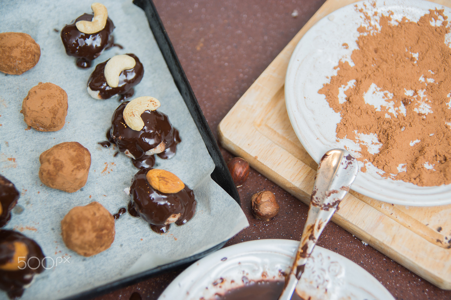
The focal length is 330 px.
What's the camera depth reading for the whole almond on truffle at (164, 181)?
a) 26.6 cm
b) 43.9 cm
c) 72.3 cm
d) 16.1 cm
d
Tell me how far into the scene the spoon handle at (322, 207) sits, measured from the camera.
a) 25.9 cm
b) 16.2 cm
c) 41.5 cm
b
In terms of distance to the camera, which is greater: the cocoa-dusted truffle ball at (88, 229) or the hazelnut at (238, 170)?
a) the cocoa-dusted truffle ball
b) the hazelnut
b
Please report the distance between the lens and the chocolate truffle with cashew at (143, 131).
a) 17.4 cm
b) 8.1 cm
a
